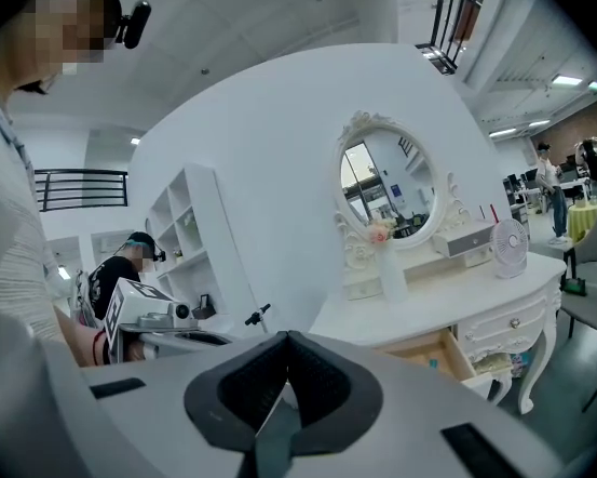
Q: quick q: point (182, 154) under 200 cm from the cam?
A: yes
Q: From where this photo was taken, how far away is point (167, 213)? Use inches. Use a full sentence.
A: Point (167, 213) lies at roughly 52 in from the camera.
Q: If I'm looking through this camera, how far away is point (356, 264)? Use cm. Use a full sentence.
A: In camera coordinates, point (356, 264) has a depth of 80 cm.
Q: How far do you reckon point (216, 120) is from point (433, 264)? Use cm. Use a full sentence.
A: The direct distance between point (216, 120) and point (433, 264) works out to 179 cm.
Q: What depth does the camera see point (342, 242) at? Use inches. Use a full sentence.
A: Measured from the camera, point (342, 242) is 34 in away.
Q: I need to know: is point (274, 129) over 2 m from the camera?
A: no
